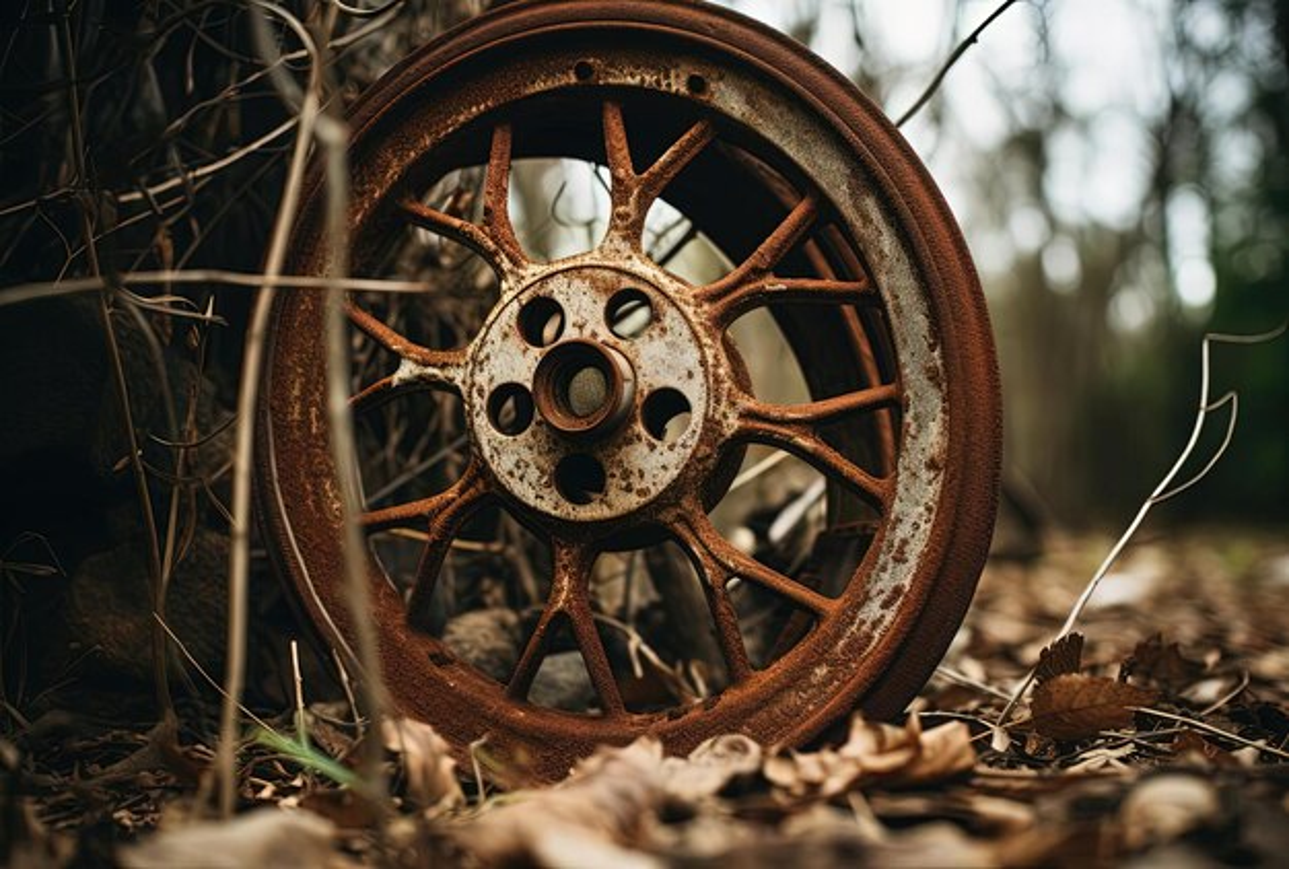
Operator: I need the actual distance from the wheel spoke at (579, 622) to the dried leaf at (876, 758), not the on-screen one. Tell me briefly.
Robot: I'd say 22.9 cm.
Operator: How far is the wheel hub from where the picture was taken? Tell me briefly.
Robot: About 96.1 cm.
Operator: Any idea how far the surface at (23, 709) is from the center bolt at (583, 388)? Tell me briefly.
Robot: Roughly 42.8 cm in a straight line.
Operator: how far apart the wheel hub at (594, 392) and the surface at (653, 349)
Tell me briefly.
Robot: Looks like 4.7 cm.
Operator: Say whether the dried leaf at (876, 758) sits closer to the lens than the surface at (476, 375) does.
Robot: yes
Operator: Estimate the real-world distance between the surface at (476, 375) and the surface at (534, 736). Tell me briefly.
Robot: About 22.4 cm, straight-line.
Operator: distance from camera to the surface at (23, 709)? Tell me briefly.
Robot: Maybe 102.3 cm.
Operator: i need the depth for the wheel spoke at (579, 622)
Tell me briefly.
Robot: Looks like 96.2 cm.
